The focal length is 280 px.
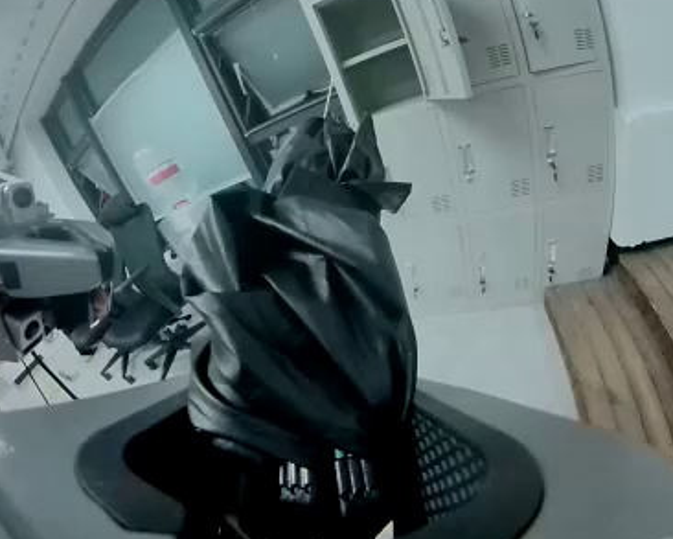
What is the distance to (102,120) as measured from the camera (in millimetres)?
2019

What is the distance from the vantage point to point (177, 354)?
1757 millimetres

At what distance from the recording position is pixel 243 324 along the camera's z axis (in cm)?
7.6

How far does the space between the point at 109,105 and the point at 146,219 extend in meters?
1.71

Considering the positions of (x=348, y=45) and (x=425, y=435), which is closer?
(x=425, y=435)

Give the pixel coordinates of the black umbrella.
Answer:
(302, 297)

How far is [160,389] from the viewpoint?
7.9 centimetres

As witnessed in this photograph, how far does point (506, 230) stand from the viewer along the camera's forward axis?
98.0cm

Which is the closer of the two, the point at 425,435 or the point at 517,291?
the point at 425,435

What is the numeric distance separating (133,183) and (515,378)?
3.40m

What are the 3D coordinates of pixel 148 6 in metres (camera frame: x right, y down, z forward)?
(-1.433, -2.030, 1.315)

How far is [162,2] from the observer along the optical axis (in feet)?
4.23

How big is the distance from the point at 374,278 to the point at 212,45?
86.31 inches

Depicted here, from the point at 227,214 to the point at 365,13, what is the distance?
4.447ft

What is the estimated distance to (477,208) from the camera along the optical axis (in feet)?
3.16

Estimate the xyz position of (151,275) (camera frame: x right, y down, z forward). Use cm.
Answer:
(-116.5, 5.3, 154.6)

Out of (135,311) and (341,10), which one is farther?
(135,311)

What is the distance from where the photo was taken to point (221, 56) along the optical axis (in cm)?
149.9
